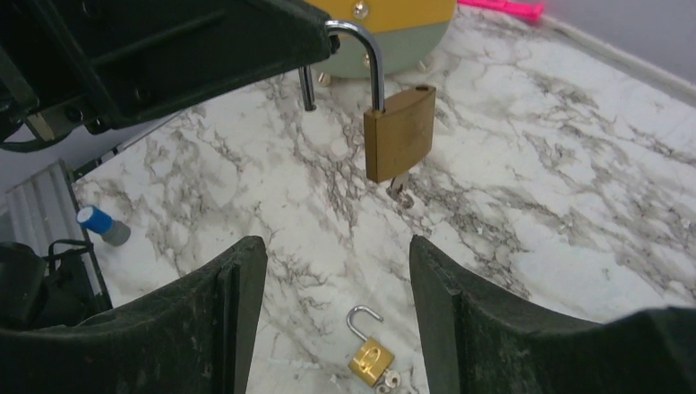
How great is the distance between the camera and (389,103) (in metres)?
0.156

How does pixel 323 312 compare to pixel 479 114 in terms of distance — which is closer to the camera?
pixel 323 312

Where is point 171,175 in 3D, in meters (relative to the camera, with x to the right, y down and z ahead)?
(-0.260, -0.031, 0.571)

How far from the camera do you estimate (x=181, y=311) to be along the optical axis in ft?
0.267

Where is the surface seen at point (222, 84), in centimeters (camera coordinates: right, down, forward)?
(-4.5, -4.0, 13.9)

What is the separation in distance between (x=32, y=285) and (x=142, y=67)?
1.240 feet

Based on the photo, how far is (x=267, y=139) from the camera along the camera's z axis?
0.571m

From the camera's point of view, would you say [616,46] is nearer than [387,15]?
No

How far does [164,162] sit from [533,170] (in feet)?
1.695

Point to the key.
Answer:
(396,185)

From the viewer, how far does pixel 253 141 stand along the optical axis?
57.4 cm

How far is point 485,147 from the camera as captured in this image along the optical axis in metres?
0.491

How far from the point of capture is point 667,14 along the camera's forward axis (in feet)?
1.521

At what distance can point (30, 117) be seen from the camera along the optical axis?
0.128 m

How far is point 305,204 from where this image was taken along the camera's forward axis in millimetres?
499

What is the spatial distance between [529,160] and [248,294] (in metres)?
0.433

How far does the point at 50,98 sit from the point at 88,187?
1.810 feet

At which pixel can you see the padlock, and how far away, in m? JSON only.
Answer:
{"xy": [399, 134], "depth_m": 0.157}

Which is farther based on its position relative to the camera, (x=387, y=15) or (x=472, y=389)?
(x=387, y=15)
